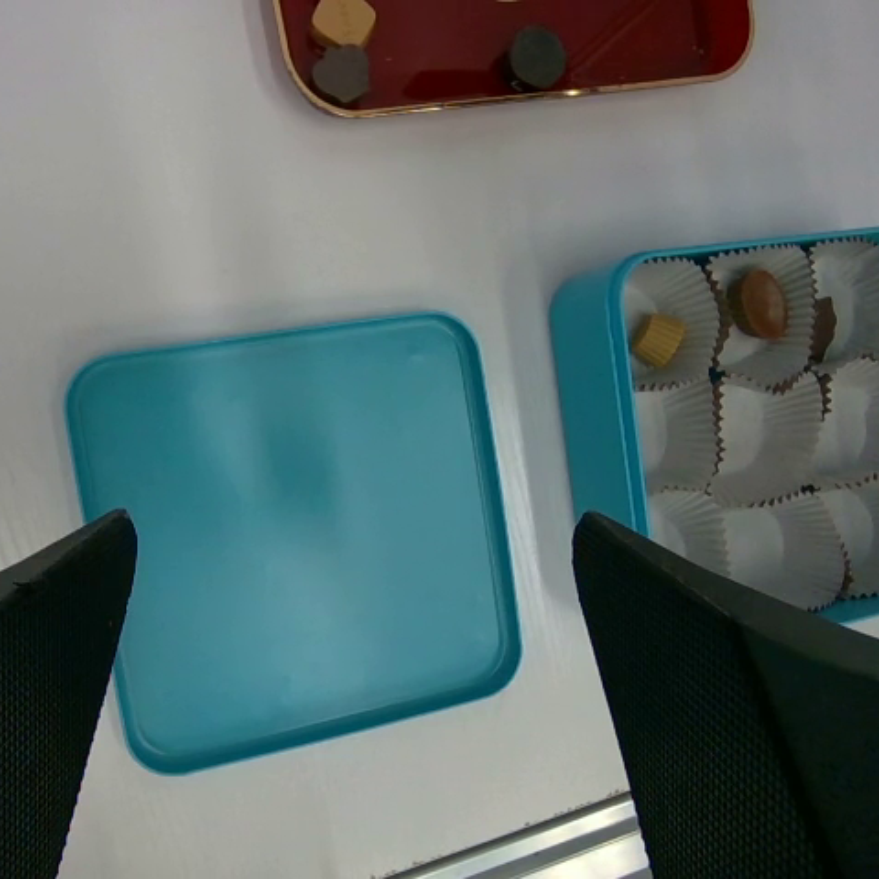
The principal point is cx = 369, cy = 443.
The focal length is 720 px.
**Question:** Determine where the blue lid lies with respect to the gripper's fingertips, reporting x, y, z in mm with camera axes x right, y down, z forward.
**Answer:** (-26, -4, 180)

